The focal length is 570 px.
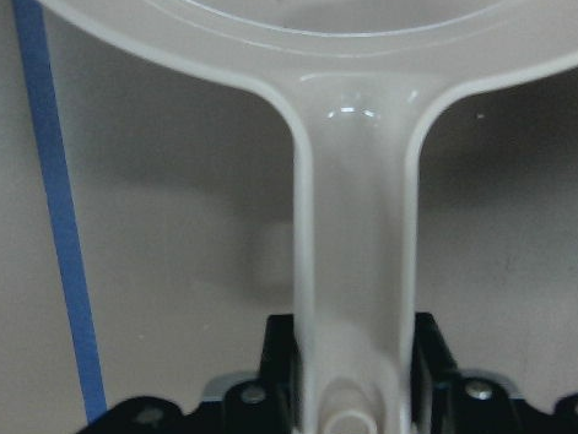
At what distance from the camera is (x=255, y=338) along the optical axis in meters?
0.25

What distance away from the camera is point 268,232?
227mm

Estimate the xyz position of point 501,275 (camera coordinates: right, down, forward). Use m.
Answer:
(0.087, 0.024, 0.232)

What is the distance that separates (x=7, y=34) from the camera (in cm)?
20.2

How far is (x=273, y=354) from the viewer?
12.9 centimetres

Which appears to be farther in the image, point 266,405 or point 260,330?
point 260,330

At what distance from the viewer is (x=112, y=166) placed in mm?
219

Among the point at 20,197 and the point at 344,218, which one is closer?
the point at 344,218

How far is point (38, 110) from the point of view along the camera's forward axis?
212 millimetres

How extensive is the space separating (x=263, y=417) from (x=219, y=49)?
0.10 metres

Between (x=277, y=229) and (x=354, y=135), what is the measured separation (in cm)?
8.5

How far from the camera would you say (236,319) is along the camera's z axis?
24.2 cm

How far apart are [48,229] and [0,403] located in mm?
90

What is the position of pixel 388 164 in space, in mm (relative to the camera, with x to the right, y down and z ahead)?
(25, -13, 145)

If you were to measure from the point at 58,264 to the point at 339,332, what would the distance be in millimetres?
133

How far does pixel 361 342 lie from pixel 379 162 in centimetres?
4.9

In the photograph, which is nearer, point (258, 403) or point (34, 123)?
point (258, 403)

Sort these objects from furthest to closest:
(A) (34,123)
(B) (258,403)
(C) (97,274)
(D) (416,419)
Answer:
1. (C) (97,274)
2. (A) (34,123)
3. (D) (416,419)
4. (B) (258,403)

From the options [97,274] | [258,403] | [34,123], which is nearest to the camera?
[258,403]

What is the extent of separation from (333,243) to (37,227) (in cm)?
13.5

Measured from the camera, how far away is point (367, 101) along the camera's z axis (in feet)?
0.48

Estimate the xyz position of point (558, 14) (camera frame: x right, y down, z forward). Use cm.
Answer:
(7.9, -5.9, 16.3)

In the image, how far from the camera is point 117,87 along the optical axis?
208 millimetres
